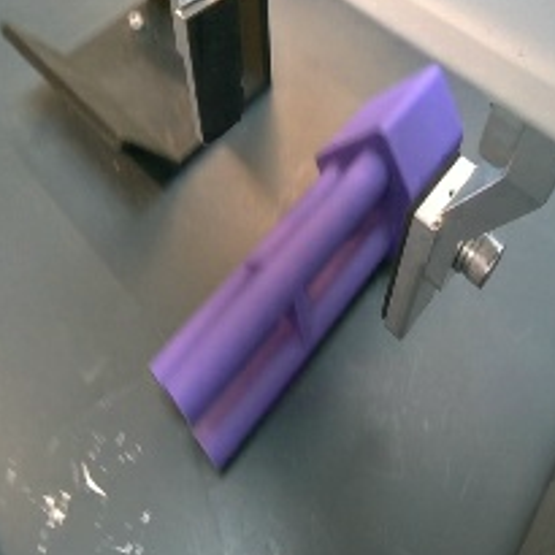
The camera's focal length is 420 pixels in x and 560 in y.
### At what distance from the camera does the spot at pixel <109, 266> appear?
0.214m

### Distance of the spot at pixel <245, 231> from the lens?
0.220m

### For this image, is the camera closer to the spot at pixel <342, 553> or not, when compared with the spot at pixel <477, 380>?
yes

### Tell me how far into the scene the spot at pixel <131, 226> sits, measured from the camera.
0.225m

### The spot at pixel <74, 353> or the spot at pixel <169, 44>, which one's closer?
the spot at pixel <74, 353>

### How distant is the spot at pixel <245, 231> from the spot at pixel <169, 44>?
0.129m

